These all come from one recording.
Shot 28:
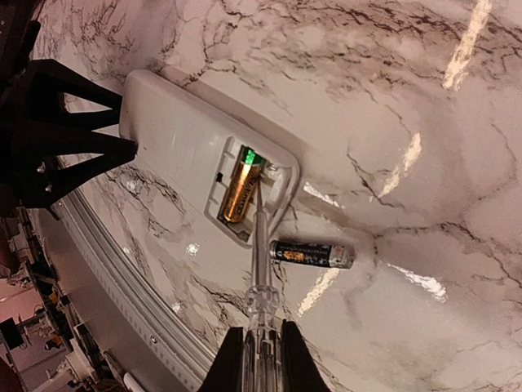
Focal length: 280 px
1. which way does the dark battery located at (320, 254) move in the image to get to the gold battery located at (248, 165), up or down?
up
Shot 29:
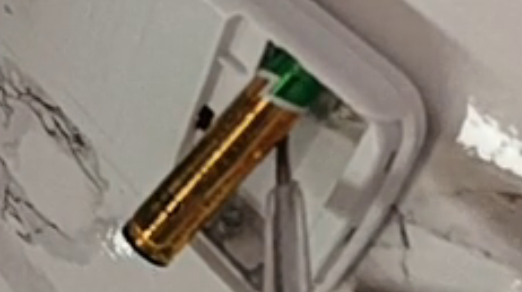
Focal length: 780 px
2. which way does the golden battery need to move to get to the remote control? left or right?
left
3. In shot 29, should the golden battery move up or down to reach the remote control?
up
